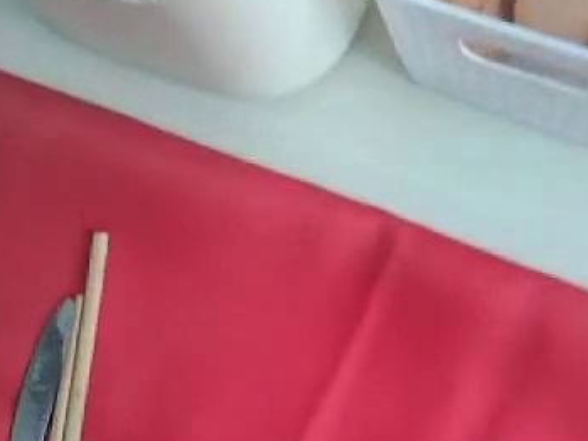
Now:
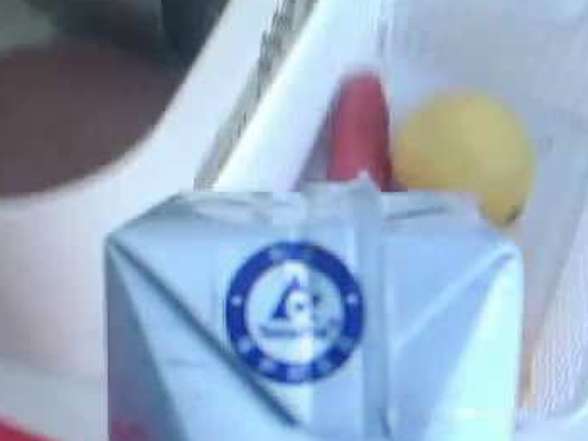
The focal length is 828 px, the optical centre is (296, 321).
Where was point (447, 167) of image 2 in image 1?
out of view
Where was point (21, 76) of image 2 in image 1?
out of view
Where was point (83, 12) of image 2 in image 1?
out of view
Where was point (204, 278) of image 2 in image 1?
out of view
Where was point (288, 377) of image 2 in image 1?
out of view
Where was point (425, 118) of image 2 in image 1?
out of view
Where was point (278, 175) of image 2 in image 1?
out of view
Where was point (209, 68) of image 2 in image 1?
out of view
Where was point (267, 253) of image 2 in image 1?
out of view
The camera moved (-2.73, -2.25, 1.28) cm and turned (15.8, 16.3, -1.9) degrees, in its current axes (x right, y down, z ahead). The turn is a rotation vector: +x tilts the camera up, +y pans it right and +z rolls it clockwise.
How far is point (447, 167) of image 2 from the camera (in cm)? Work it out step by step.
In image 1: out of view, so can't triangulate
Depth by eye ≈ 35.6 cm
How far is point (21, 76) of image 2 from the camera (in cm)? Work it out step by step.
In image 1: out of view, so can't triangulate
Depth by eye ≈ 40.7 cm
